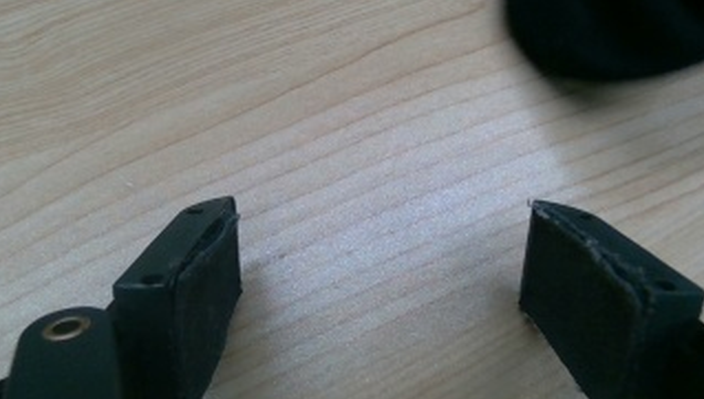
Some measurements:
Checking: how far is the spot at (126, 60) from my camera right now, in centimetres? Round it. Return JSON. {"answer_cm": 14}
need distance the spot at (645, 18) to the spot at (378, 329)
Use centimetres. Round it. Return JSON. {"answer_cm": 12}
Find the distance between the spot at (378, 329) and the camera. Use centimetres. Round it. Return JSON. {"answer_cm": 10}
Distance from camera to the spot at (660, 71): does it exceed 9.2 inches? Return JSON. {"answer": false}
